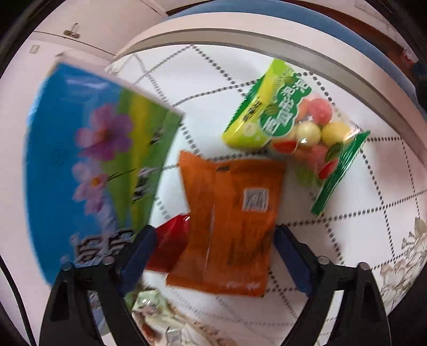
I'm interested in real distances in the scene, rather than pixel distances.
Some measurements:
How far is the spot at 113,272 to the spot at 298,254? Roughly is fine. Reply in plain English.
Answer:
I'd say 98 millimeters.
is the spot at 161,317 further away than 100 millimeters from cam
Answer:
yes
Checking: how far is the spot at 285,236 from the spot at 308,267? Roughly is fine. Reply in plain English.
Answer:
About 31 millimeters apart.
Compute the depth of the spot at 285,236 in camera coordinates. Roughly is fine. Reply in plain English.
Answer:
It's roughly 94 millimeters from the lens.
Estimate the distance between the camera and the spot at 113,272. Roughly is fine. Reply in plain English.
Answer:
Close to 61 millimeters.
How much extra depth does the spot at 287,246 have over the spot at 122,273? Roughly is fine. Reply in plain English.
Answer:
Close to 29 millimeters.
